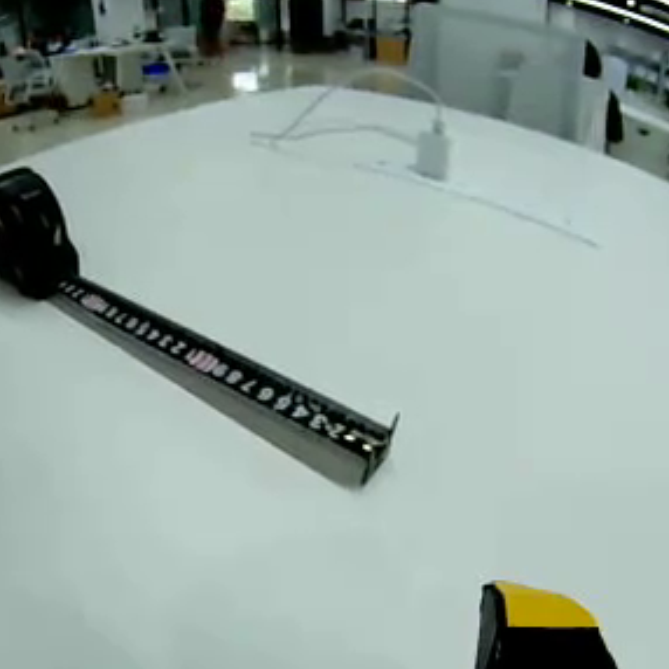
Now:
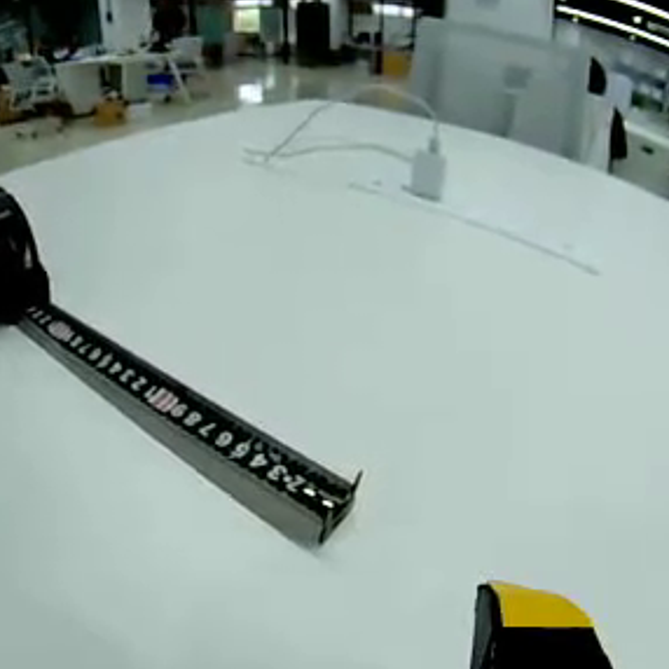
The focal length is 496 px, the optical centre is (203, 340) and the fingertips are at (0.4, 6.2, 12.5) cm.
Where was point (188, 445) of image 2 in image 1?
[231, 401]
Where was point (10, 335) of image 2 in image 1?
[42, 309]
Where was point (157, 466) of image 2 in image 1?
[199, 424]
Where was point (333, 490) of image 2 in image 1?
[372, 434]
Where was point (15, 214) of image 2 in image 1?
[44, 192]
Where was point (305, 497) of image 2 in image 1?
[346, 442]
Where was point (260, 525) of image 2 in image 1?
[303, 471]
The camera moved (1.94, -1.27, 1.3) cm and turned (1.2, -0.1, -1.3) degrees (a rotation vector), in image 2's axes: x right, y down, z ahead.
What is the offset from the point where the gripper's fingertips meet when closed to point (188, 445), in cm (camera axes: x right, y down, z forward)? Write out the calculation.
In image 1: (231, 401)
Lens distortion: small
With the camera's turn undone = (231, 401) rotated by (-1.2, 0.1, 1.3) degrees = (230, 412)
Parallax in x = 230 − 188 = 42 px
Pixels from centre = 230 − 203 = 27 px
Depth = (focal length × move right − pixels from centre × move ahead) ÷ parallax = (496 × 1.94 − 27 × 1.3) ÷ 42 = (962.24 − 35.1) ÷ 42 = 927.14 ÷ 42 = 22.1 cm
Right of the camera = (x − centre x) × depth ÷ focal length = (188 − 203) × 22.1 ÷ 496 = -0.7 cm
Down from the camera = (y − centre y) × depth ÷ focal length = (445 − 340) × 22.1 ÷ 496 = 4.7 cm
From the fingertips = (right, down, depth) − fingertips = (-0.7, 4.7, 22.1) − (0.4, 6.2, 12.5) = (-1.1, -1.5, 9.6) cm
Between the fingers? no
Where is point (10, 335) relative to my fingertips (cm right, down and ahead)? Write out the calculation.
In image 1: (42, 309)
Lens distortion: too large to triangulate
Depth ≈ 29.4 cm
Right of the camera ≈ -12.1 cm
Down from the camera ≈ -0.3 cm
From the fingertips = (right, down, depth) − fingertips = (-12.1, -0.3, 29.4) − (0.4, 6.2, 12.5) = (-12.5, -6.5, 16.9) cm
Between the fingers? no
